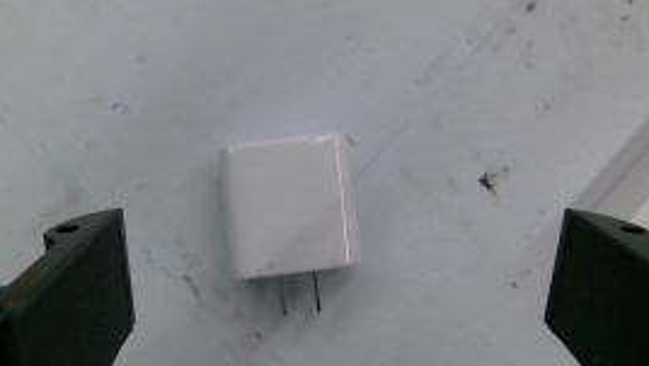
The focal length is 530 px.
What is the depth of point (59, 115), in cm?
21.4
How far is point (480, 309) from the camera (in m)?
0.211
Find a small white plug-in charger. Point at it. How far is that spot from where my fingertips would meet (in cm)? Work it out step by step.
Where the fingertips would meet: at (337, 265), depth: about 11.4 cm
Small white plug-in charger: at (289, 207), depth: about 18.7 cm
Ahead = object depth - fingertip depth = 18.7 - 11.4 = 7.3 cm
Right of the fingertips: about -1.1 cm
Down from the fingertips: about -1.6 cm
Distance = sqrt(ahead^2 + right^2 + down^2) = sqrt(7.3^2 + (-1.1)^2 + (-1.6)^2) = 7.6 cm
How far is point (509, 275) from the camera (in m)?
0.212
